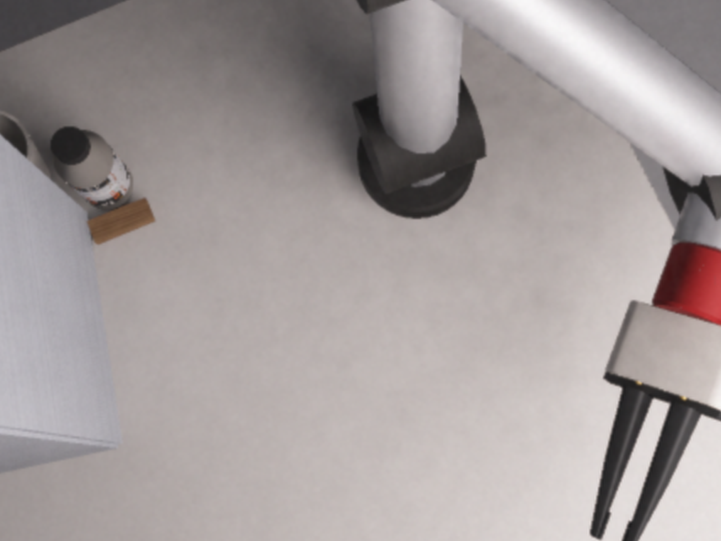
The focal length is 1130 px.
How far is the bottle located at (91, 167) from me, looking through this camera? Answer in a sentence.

It's roughly 961 mm from the lens.

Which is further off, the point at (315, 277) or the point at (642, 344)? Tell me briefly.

Probably the point at (315, 277).

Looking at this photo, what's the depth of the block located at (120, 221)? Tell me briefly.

Around 1048 mm.

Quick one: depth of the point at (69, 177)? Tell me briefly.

967 mm or so.

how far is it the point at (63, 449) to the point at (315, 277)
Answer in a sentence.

It comes to 271 mm.

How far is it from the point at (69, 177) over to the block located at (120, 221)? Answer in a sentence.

It comes to 92 mm.

